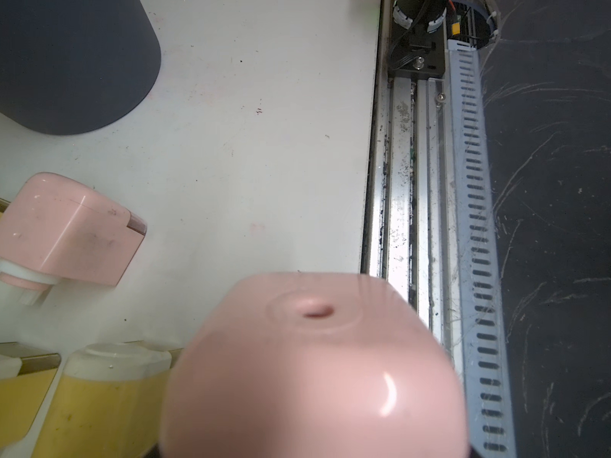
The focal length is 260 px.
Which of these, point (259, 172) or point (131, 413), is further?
point (259, 172)

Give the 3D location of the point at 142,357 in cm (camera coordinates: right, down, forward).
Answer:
(-10.5, 7.8, 16.9)

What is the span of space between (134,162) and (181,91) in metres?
0.10

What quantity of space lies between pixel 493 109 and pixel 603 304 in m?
0.22

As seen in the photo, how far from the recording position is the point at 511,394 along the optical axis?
21.2 cm

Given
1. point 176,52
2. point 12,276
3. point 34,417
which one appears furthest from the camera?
point 176,52

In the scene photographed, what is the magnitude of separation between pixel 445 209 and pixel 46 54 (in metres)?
0.39

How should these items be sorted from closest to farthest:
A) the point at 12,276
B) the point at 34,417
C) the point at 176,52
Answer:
the point at 12,276
the point at 34,417
the point at 176,52

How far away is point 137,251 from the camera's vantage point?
10.16 inches

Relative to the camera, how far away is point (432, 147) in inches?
11.45

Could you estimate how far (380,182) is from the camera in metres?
0.28

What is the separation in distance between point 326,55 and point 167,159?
235 mm

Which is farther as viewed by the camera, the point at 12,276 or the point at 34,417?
the point at 34,417

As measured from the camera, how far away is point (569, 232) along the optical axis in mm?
255

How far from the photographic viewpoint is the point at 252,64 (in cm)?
33.2

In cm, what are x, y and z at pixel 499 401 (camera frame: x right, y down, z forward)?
(16.5, 13.7, 21.1)

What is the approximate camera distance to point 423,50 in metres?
0.32

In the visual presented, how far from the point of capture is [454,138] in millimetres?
294

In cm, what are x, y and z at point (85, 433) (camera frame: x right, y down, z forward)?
(-12.0, 10.5, 14.4)

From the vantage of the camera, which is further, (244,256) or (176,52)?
(176,52)

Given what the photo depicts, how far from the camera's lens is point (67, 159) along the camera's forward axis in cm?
29.1

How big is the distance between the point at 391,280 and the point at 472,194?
0.13 meters

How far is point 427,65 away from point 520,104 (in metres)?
0.12
